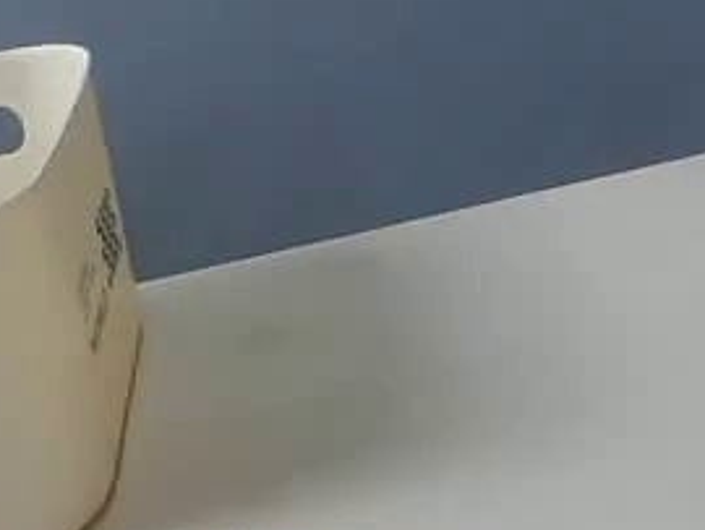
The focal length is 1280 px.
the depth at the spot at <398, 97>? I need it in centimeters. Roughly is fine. 96 cm.
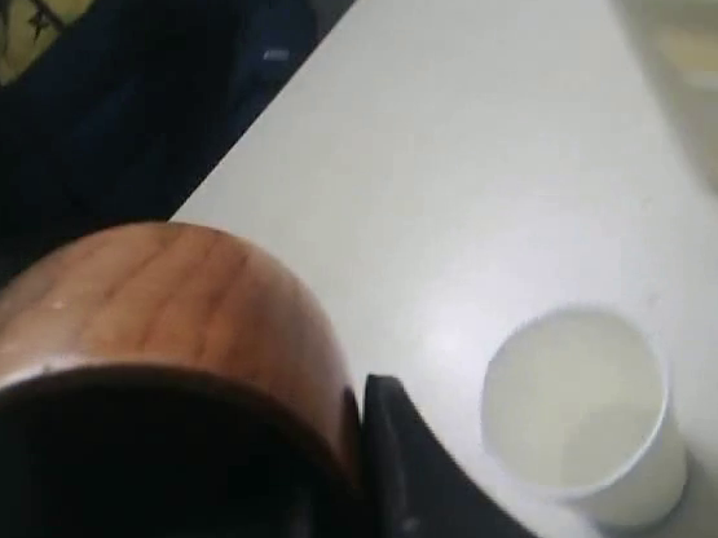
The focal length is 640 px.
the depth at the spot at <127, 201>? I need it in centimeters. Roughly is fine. 96 cm.
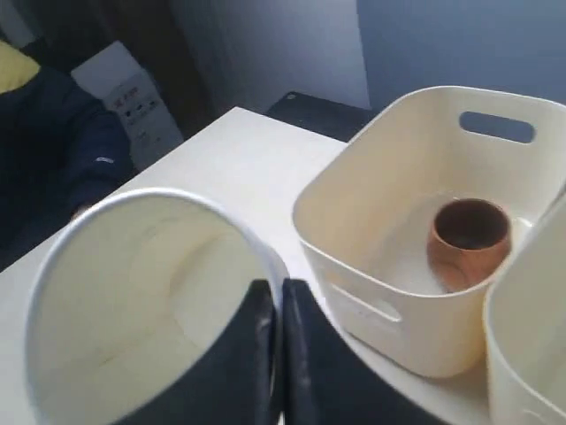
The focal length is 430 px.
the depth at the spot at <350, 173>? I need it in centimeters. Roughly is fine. 44 cm.
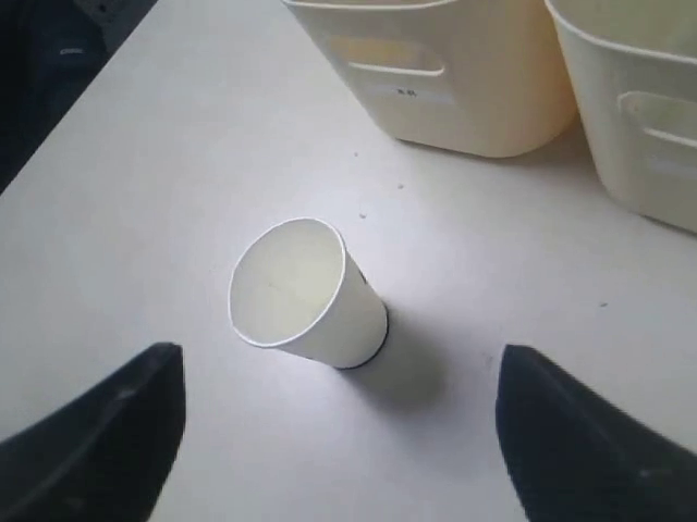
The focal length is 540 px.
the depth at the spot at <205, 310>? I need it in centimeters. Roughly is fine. 42 cm.
